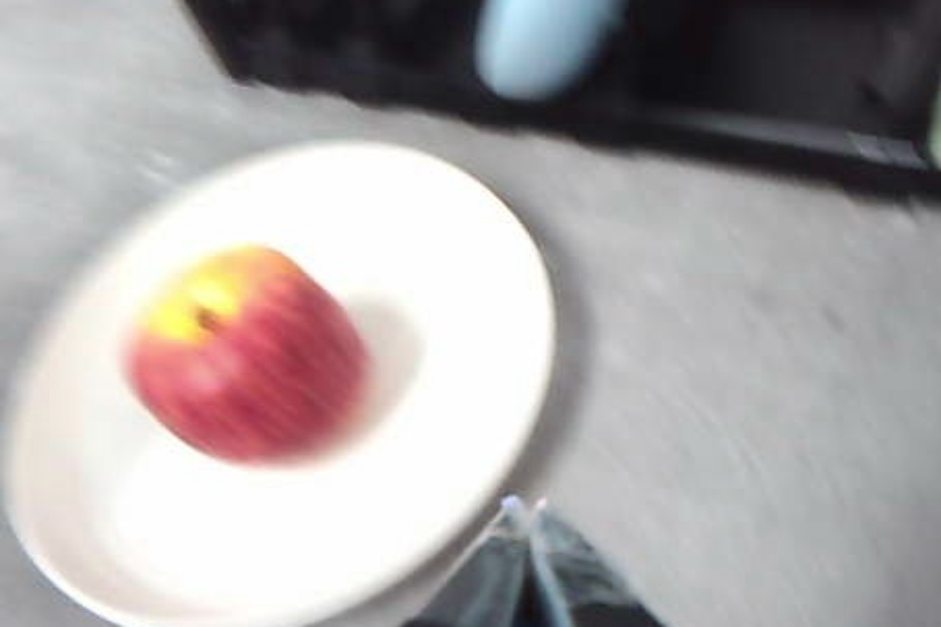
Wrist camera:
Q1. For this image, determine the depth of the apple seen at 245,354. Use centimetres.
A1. 28.3 centimetres

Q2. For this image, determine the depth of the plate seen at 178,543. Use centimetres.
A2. 31.7 centimetres

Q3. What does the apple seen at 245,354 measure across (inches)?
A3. 2.8 inches

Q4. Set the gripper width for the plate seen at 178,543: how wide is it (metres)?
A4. 0.194 metres

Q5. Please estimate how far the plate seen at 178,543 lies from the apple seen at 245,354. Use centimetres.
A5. 8.0 centimetres

